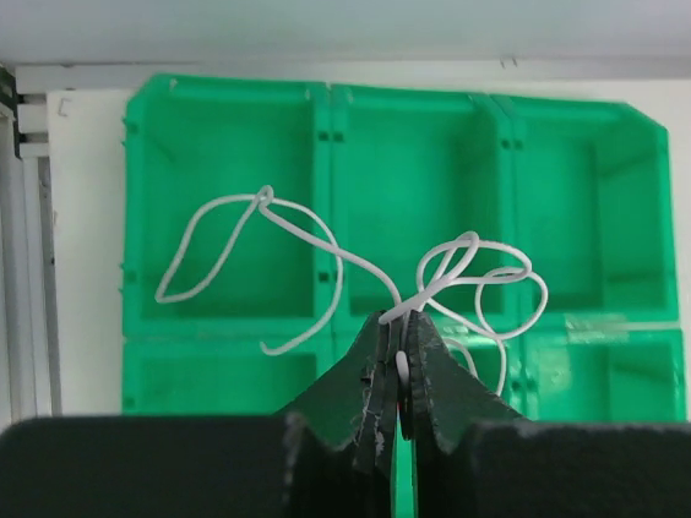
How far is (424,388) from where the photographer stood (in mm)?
87

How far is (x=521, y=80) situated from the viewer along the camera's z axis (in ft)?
1.460

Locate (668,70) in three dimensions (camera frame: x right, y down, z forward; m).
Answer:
(0.298, -0.175, 0.449)

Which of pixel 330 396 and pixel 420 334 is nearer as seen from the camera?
pixel 330 396

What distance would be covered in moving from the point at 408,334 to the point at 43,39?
1.271ft

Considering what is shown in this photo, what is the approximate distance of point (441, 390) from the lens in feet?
0.282

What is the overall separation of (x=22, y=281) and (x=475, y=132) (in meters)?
0.356

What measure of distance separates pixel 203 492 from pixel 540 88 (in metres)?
0.479

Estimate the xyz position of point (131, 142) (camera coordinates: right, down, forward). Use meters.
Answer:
(-0.124, -0.069, 0.327)

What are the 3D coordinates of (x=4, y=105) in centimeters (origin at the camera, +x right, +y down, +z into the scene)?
(-25.1, -11.4, 42.1)

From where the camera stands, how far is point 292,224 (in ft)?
1.280

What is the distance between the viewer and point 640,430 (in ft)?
0.098

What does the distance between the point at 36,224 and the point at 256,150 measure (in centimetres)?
17.3

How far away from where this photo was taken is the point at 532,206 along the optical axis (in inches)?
16.40

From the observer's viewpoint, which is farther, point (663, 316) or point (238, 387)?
point (238, 387)

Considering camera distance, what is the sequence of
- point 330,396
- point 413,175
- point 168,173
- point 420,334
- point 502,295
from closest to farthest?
1. point 330,396
2. point 420,334
3. point 502,295
4. point 168,173
5. point 413,175

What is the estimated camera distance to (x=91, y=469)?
0.106ft

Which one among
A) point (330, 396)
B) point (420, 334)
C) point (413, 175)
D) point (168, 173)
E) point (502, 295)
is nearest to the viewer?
point (330, 396)

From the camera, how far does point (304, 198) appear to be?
39.5 centimetres

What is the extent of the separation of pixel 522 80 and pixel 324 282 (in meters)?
0.268

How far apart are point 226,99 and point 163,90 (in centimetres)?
3.9

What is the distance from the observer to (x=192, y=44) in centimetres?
40.4

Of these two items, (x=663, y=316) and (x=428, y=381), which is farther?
(x=663, y=316)
